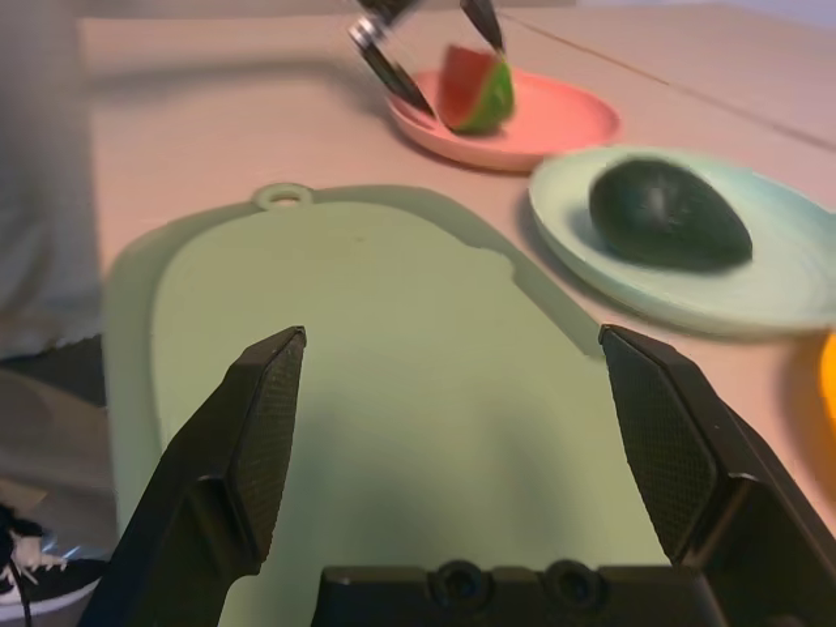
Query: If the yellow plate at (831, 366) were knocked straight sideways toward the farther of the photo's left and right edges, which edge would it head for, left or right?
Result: left
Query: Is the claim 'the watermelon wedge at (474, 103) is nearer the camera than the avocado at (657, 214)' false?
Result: yes
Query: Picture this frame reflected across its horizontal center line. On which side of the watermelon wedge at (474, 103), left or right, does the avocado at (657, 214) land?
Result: right
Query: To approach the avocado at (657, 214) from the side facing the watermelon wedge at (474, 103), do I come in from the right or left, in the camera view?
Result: left
